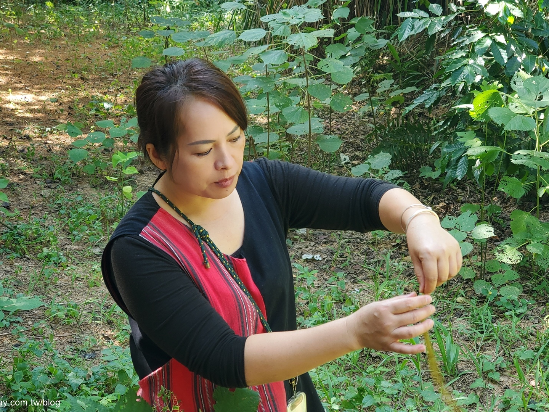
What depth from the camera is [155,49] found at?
6694mm

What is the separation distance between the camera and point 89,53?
6.97 metres

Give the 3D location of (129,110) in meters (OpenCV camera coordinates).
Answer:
(-1.20, -0.79, 4.79)

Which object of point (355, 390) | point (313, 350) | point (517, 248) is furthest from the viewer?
point (517, 248)

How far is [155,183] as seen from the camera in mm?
1528

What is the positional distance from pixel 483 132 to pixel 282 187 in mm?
1885

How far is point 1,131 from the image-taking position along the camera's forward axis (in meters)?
4.84

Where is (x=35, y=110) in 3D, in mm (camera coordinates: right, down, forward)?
(-2166, -865, 5263)

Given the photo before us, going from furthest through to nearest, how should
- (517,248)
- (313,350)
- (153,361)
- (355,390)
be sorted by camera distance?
(517,248)
(355,390)
(153,361)
(313,350)

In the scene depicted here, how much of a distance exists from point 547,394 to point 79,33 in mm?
7180

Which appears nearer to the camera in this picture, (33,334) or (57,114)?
(33,334)

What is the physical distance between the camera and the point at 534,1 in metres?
3.55

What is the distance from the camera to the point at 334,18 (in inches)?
134

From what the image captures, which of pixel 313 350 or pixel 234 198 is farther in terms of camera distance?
pixel 234 198

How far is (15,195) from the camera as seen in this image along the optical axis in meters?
3.97

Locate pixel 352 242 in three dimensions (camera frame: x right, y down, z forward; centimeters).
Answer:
(50, 23, 365)

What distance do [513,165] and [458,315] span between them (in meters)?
0.85

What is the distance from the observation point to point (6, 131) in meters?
4.85

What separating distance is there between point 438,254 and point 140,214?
0.69 meters

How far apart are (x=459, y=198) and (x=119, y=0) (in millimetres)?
7773

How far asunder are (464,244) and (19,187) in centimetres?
304

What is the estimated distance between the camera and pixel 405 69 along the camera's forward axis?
14.7ft

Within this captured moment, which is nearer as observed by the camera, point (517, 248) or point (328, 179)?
point (328, 179)
